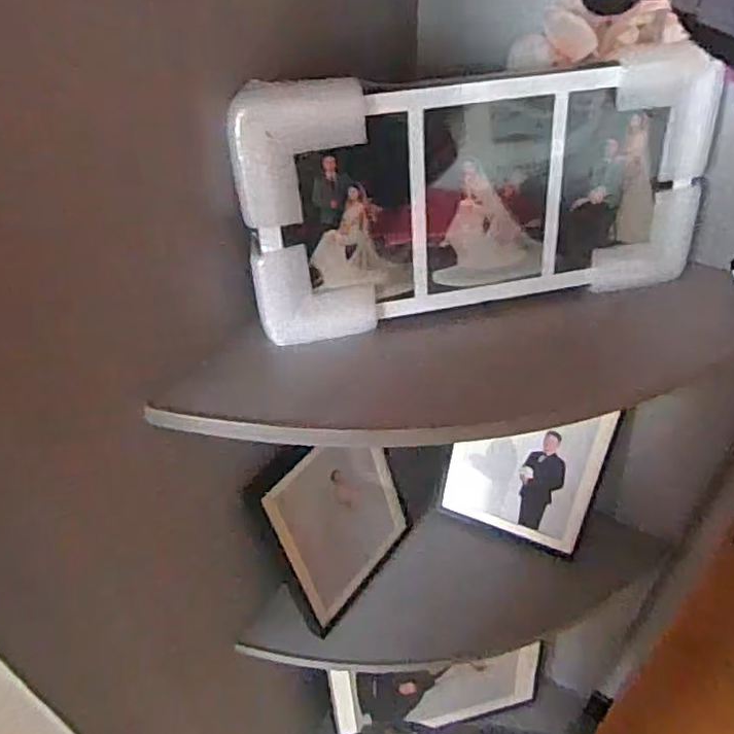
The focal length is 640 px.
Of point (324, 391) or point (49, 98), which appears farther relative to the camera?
point (324, 391)

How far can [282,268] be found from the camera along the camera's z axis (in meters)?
0.53

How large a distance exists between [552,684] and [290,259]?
1.15 metres

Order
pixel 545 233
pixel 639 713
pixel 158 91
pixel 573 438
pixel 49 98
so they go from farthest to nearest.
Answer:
1. pixel 639 713
2. pixel 573 438
3. pixel 545 233
4. pixel 158 91
5. pixel 49 98

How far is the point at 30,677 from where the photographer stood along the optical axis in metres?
0.54

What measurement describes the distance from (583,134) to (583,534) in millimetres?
565

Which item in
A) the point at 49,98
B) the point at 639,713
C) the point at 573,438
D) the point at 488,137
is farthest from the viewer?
the point at 639,713

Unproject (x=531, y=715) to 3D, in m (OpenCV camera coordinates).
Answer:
(0.323, 0.685, 1.260)

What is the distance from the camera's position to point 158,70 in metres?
0.46

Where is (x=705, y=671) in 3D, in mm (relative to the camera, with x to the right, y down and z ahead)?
(475, 427, 898)

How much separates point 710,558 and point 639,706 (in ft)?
1.08

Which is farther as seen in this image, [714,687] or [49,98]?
[714,687]

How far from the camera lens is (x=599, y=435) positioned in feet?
2.61

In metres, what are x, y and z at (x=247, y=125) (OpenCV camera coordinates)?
(-0.087, -0.177, 0.468)

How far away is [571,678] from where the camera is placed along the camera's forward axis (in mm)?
1308

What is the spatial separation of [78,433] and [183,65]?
30.0 centimetres

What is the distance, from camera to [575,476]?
2.722 feet

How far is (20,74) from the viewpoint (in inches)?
15.17

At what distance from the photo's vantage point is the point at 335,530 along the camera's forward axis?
80.2cm

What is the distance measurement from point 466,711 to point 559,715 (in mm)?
238

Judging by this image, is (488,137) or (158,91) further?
(488,137)

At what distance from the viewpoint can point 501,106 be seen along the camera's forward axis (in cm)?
50.4
